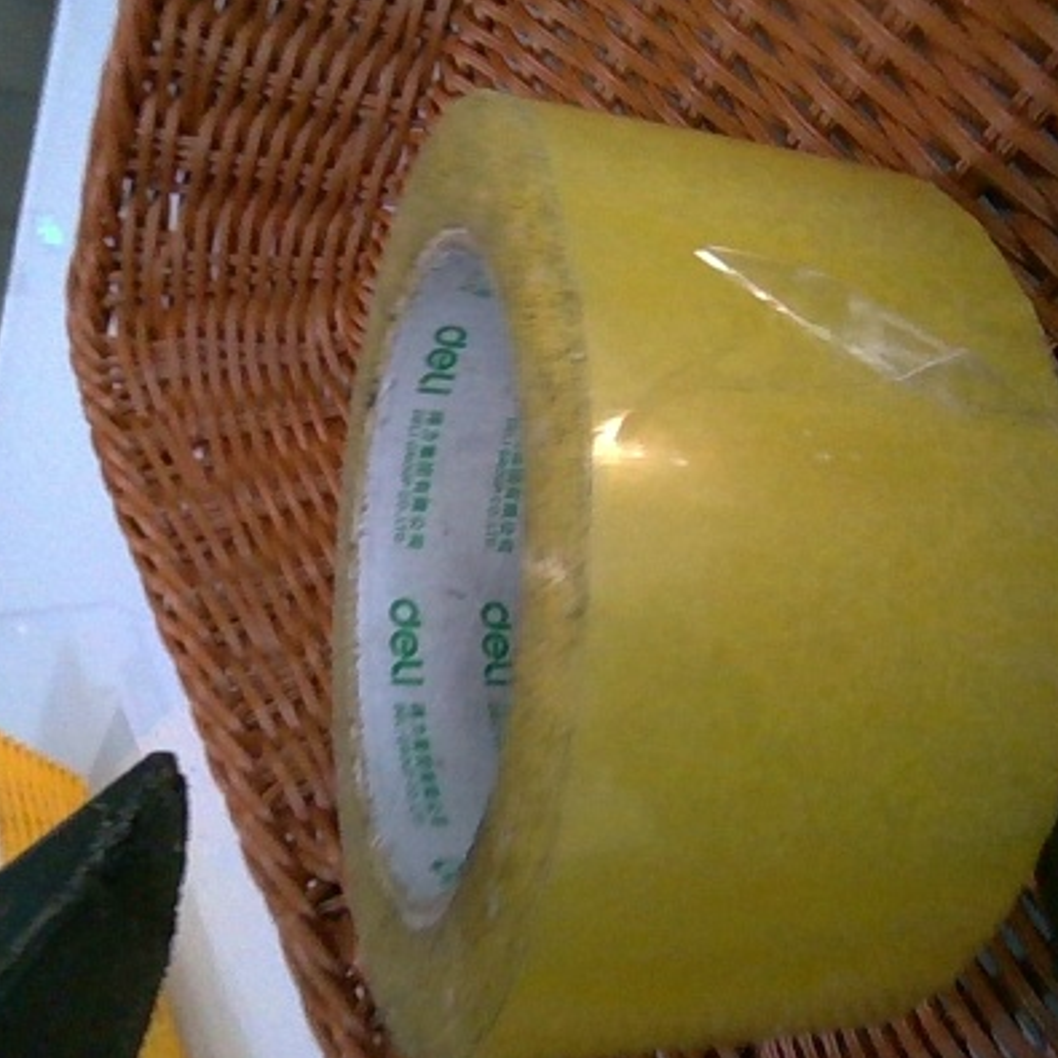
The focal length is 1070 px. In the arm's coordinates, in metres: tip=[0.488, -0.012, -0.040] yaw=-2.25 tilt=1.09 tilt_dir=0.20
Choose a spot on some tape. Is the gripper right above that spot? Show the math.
Tape: at (735, 620)
Spot straight below the gripper: (603, 787)
Error right in the picture ≈ 0.021 m
Error up in the picture ≈ 0.016 m
Picture right, in the arm's axes = (cos(yaw), sin(yaw)) = (cos(-2.25), sin(-2.25)) = (-0.628, -0.778)
Picture up, in the arm's axes = (-sin(yaw), cos(yaw)) = (0.778, -0.628)
Move = error right · picture right + error up · picture up = 0.021 · (-0.628, -0.778) + 0.016 · (0.778, -0.628) = (-0.001, -0.026) m
New position = tip + move = (0.488, -0.012) + (-0.001, -0.026) = (0.487, -0.038) m
Length of the move = √((-0.001)² + (-0.026)²) = 0.026 m
Lined up (within 0.02 m)? 0.026 ≥ 0.02, so no
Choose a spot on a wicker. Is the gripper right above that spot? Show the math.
Wicker: at (1003, 54)
Spot straight below the gripper: (603, 787)
Error right in the picture ≈ 0.009 m
Error up in the picture ≈ 0.087 m
Picture right, in the arm's axes = (cos(yaw), sin(yaw)) = (cos(-2.25), sin(-2.25)) = (-0.628, -0.778)
Picture up, in the arm's axes = (-sin(yaw), cos(yaw)) = (0.778, -0.628)
Move = error right · picture right + error up · picture up = 0.009 · (-0.628, -0.778) + 0.087 · (0.778, -0.628) = (0.062, -0.062) m
New position = tip + move = (0.488, -0.012) + (0.062, -0.062) = (0.550, -0.074) m
Length of the move = √(0.062² + (-0.062)²) = 0.088 m
Lined up (within 0.02 m)? 0.088 ≥ 0.02, so no
